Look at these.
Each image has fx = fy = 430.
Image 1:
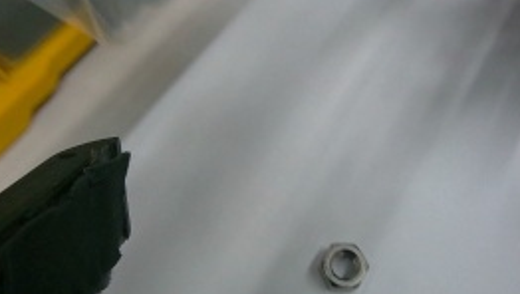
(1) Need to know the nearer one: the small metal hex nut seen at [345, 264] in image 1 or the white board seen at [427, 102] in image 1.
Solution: the small metal hex nut
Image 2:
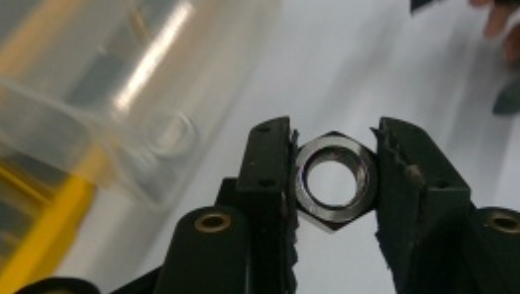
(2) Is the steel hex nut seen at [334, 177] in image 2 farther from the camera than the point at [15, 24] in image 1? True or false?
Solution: true
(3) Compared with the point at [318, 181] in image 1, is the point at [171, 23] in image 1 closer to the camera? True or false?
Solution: false
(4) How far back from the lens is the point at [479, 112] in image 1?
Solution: 10.1 in
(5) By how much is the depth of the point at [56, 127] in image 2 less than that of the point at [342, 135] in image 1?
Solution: 5.3 in
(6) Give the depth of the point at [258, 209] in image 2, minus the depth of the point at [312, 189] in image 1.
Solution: -6.2 in
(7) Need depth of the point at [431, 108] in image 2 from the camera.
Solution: 12.3 in
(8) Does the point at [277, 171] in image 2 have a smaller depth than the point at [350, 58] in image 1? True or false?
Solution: true
